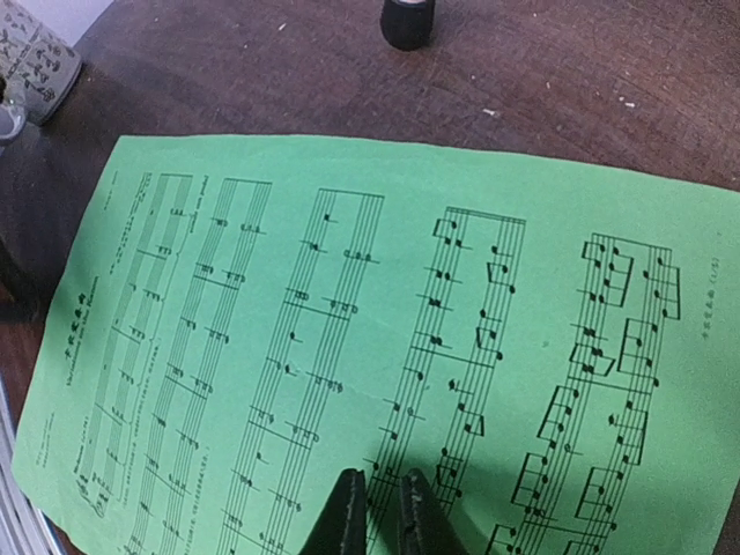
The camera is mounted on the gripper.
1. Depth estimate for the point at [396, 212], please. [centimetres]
Roughly 11.7cm from the viewpoint.
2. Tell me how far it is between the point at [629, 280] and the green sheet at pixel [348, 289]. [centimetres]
Straight line: 8.0cm.
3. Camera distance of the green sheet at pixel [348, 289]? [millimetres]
About 115mm from the camera.
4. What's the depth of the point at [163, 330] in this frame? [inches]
I'd say 5.3in.
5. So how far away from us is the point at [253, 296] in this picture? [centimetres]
About 12.4cm.
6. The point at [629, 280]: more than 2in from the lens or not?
yes
